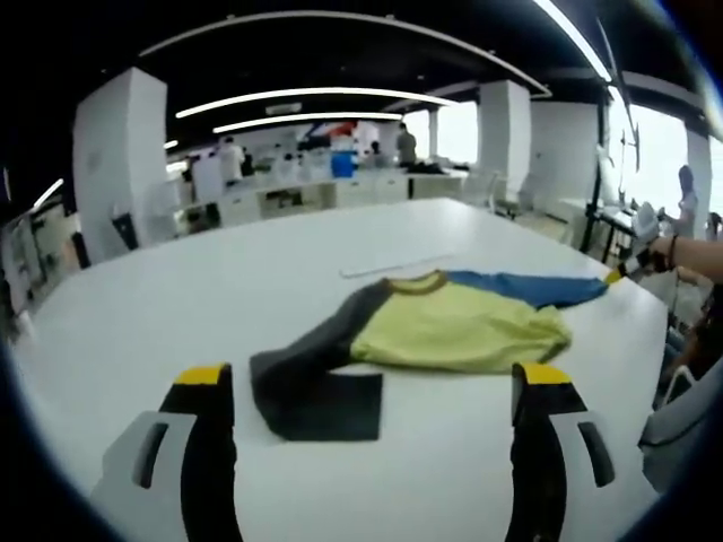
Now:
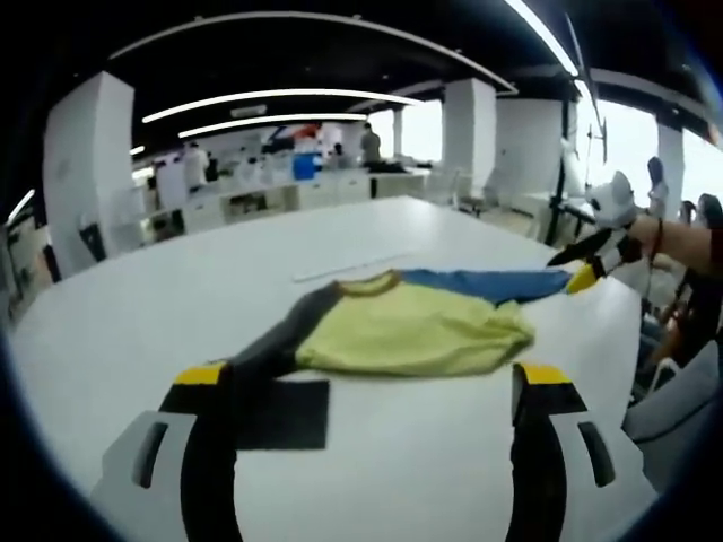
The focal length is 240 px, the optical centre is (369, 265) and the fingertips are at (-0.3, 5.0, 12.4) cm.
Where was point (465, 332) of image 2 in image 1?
[512, 332]
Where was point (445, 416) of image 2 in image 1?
[492, 411]
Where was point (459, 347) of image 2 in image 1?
[504, 346]
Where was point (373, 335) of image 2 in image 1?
[424, 331]
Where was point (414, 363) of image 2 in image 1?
[464, 359]
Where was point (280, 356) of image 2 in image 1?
[335, 349]
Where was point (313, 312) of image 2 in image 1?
[364, 308]
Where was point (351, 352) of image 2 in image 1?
[405, 348]
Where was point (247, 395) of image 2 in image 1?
[300, 387]
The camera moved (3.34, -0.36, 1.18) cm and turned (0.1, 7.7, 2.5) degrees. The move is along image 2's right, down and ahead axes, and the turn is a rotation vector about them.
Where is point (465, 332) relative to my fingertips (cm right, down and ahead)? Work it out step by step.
Same point in image 1: (512, 332)
Lens distortion: too large to triangulate
Estimated depth ≈ 30.5 cm
Right of the camera ≈ 13.3 cm
Down from the camera ≈ 9.3 cm
Offset = (right, down, depth) − fingertips = (13.3, 9.3, 30.5) − (-0.3, 5.0, 12.4) = (13.6, 4.3, 18.1) cm
Between the fingers? no
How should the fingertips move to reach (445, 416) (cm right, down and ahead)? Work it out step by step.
Same point in image 1: (492, 411)
Lens distortion: too large to triangulate
Estimated depth ≈ 21.1 cm
Right of the camera ≈ 8.1 cm
Down from the camera ≈ 16.1 cm
Offset = (right, down, depth) − fingertips = (8.1, 16.1, 21.1) − (-0.3, 5.0, 12.4) = (8.4, 11.1, 8.7) cm
Between the fingers? no
